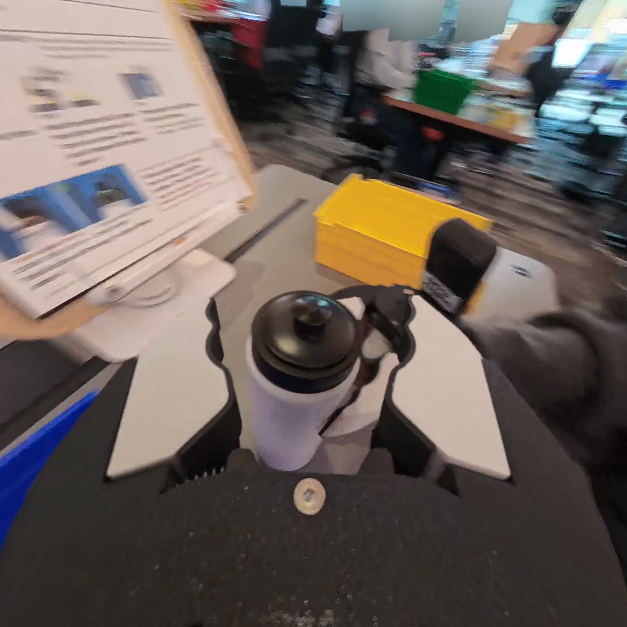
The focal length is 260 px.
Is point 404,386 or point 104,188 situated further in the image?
point 104,188

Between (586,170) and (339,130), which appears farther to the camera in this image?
(586,170)

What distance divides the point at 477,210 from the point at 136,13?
2.732 m

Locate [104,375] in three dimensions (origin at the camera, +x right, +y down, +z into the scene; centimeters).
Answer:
(-25.3, 7.5, 31.9)

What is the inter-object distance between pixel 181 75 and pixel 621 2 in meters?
5.977

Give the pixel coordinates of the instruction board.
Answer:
(102,136)

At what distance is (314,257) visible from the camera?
0.520 meters

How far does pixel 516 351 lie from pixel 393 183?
1536 millimetres

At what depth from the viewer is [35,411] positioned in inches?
11.15

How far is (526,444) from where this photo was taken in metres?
0.061

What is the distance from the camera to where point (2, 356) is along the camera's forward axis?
315mm

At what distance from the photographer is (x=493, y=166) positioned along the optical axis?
3.136 m

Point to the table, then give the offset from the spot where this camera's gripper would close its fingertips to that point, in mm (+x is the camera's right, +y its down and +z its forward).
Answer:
(281,271), offset (-57, -67, 339)

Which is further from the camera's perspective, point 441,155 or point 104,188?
point 441,155

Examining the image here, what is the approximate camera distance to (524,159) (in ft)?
11.477

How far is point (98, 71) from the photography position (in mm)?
235

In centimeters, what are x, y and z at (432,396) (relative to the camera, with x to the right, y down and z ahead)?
(3.3, 2.3, 7.3)

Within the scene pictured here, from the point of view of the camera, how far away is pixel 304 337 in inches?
5.54

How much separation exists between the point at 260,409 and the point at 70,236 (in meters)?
0.216
